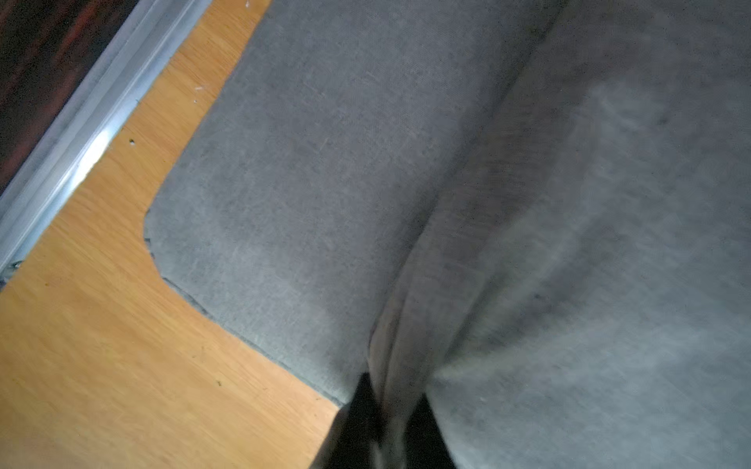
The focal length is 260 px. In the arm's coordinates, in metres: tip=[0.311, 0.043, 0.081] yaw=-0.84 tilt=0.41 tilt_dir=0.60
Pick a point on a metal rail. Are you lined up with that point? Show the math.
Metal rail: at (81, 133)
Spot straight below the gripper: (376, 381)
Error right in the picture ≈ -0.176 m
Error up in the picture ≈ 0.104 m
Picture right, in the arm's axes = (cos(yaw), sin(yaw)) = (cos(-0.84), sin(-0.84)) = (0.667, -0.745)
Picture up, in the arm's axes = (-sin(yaw), cos(yaw)) = (0.745, 0.667)
Move = error right · picture right + error up · picture up = -0.176 · (0.667, -0.745) + 0.104 · (0.745, 0.667) = (-0.040, 0.200) m
Goal = tip + move = (0.311, 0.043) + (-0.040, 0.200) = (0.271, 0.243) m
Distance to move = √((-0.040)² + 0.200²) = 0.204 m
Lined up (within 0.02 m)? 0.204 ≥ 0.02, so no
